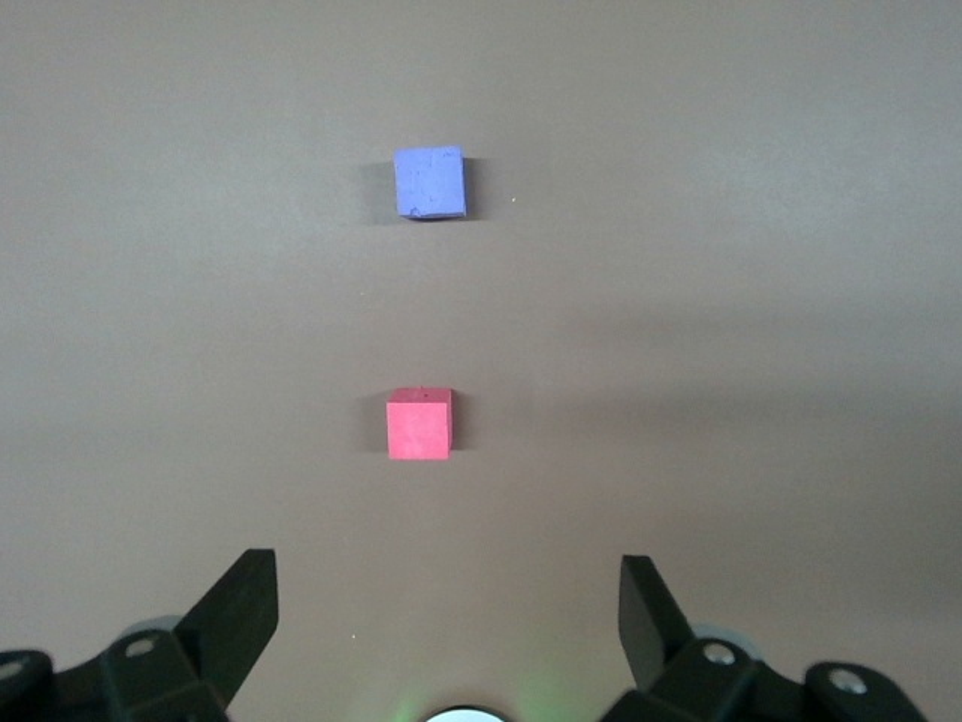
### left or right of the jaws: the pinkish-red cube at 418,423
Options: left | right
left

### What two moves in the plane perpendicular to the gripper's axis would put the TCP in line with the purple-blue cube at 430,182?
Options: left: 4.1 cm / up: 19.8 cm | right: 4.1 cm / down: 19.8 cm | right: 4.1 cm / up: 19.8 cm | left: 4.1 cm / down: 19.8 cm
left: 4.1 cm / up: 19.8 cm

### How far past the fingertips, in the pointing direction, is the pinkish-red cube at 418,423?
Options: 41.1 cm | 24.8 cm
41.1 cm

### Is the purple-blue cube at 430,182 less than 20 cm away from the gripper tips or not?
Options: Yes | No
No

